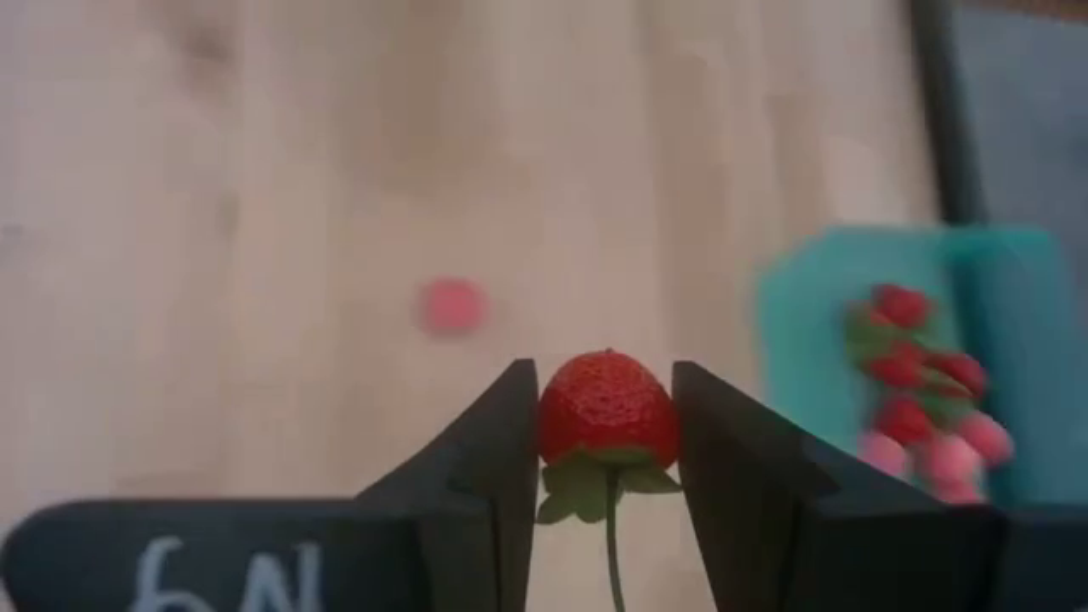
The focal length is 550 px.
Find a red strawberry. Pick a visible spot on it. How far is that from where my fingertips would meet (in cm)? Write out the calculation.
Where the fingertips would meet: at (599, 402), depth ≈ 10.9 cm
Red strawberry: at (607, 405), depth ≈ 8.9 cm
Forward = object depth − fingertip depth = 8.9 − 10.9 = -2.0 cm
Right of the fingertips ≈ -0.1 cm
Down from the fingertips ≈ -0.3 cm
Straight-line distance = √(forward² + right² + down²) = √((-2.0)² + (-0.1)² + (-0.3)²) = 2.0 cm
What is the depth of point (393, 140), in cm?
30.1
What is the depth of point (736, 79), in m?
0.377
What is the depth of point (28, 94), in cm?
25.2
